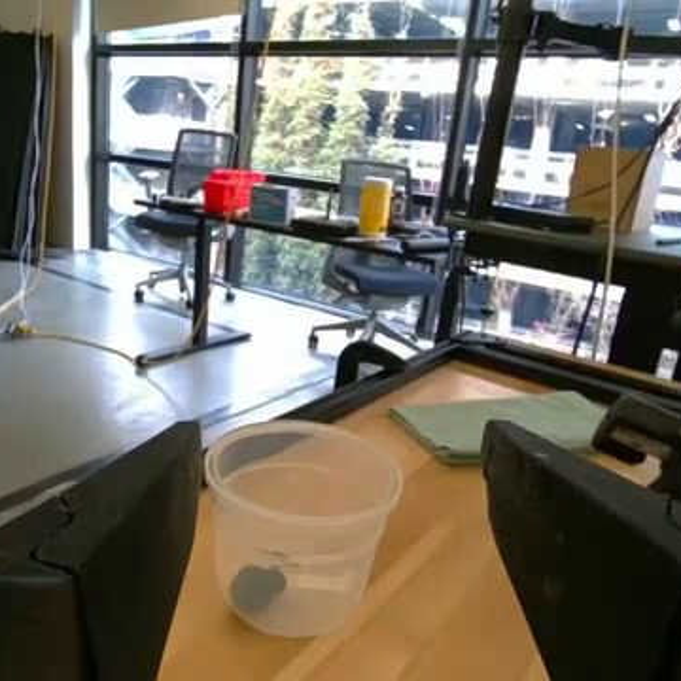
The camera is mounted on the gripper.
Prompt: Determine the physical width of the tupperware at [299, 521]. Report lengths in meters. Just the number.
Response: 0.091

Prompt: Estimate depth: the tupperware at [299, 521]. Report lengths in meters. Just the number.
Response: 0.286

